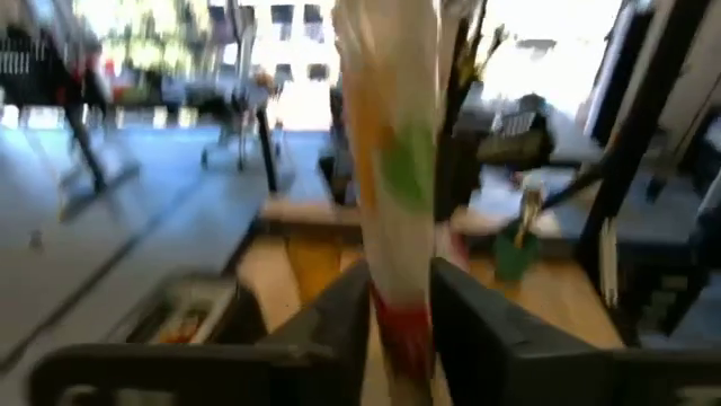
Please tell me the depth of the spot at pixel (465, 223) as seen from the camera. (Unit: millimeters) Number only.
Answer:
895
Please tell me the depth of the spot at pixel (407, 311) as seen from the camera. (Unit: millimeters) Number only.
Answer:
93
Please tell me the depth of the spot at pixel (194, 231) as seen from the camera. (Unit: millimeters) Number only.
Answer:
2442
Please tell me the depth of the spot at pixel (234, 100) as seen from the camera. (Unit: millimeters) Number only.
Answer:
2187
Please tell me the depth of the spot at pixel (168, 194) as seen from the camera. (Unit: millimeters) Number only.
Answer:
2859
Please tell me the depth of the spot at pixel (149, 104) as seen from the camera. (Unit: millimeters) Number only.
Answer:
2147
